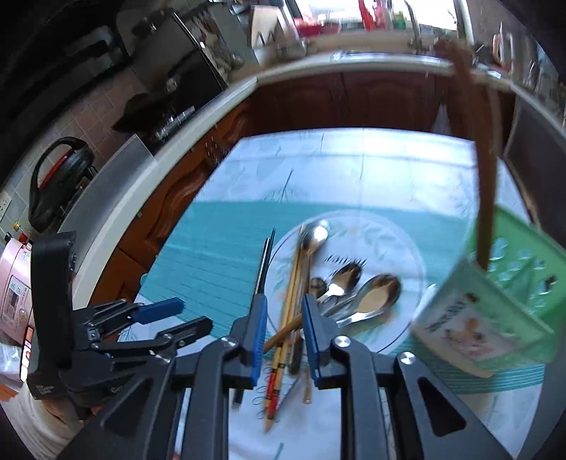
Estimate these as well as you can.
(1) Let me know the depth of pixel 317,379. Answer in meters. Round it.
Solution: Maybe 0.06 m.
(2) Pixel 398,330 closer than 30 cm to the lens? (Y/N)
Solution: Y
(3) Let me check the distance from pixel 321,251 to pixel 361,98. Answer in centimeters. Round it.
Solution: approx 74 cm
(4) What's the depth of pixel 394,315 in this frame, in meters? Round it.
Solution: Its depth is about 0.20 m.
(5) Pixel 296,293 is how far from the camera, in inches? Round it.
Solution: Depth: 10 in.
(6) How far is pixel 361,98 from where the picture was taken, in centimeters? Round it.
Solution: Approximately 66 cm.
